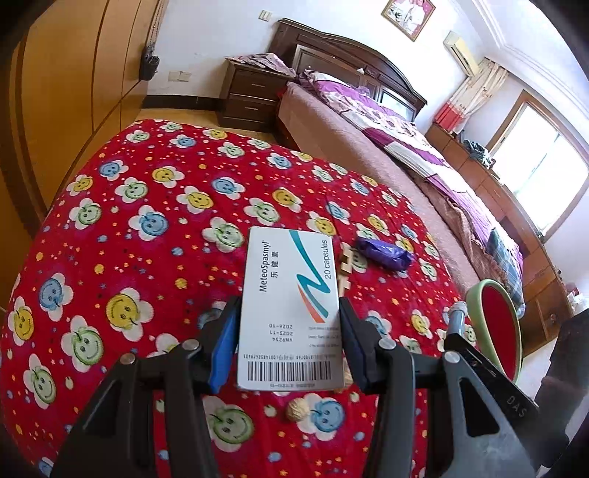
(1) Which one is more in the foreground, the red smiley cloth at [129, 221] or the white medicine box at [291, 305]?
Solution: white medicine box
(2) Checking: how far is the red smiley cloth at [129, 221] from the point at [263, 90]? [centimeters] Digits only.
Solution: 160
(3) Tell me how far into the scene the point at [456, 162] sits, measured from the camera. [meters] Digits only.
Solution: 2.35
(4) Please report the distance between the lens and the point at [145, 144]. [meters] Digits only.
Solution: 0.24
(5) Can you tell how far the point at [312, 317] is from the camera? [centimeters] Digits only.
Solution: 10
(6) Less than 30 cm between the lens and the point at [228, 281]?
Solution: Yes.
